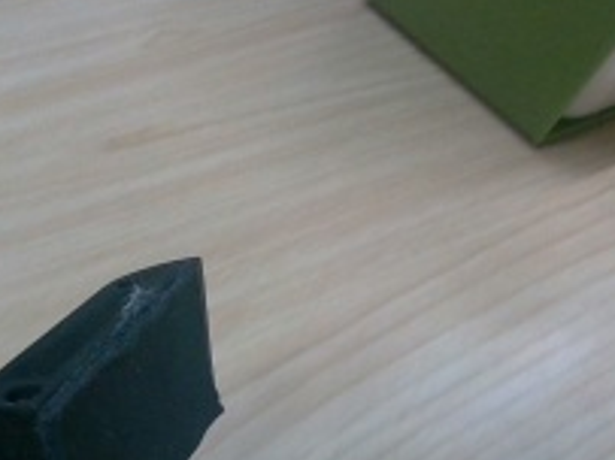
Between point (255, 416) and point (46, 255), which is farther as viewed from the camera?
point (46, 255)

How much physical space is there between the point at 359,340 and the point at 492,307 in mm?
35

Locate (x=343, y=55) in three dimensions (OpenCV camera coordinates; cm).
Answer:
(1.5, -6.6, 25.6)

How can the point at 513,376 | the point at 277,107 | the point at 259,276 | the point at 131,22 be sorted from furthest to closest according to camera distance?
the point at 131,22, the point at 277,107, the point at 259,276, the point at 513,376

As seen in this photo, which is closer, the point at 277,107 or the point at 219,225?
the point at 219,225

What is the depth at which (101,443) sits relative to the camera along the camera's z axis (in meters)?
0.07

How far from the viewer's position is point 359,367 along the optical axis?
0.506 feet

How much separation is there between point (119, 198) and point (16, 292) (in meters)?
0.04

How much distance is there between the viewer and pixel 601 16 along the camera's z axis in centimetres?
16.2

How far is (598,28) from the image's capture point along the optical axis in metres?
0.16

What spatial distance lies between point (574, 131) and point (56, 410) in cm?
18.9

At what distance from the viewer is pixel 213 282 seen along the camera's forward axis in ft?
0.58

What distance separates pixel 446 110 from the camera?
0.23 meters

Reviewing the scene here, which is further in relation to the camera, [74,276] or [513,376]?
[74,276]

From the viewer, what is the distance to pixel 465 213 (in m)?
0.19

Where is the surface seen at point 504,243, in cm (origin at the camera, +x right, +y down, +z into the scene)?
(5.5, 0.4, 17.9)

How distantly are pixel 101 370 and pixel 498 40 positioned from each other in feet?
0.57

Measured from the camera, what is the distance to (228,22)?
27.9cm

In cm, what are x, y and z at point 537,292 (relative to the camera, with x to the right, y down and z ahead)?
(6.0, 1.6, 16.5)

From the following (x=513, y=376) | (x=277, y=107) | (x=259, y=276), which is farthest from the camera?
(x=277, y=107)

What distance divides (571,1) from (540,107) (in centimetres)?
3.5

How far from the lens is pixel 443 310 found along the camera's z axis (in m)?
0.16

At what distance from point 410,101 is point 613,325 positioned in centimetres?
11.1
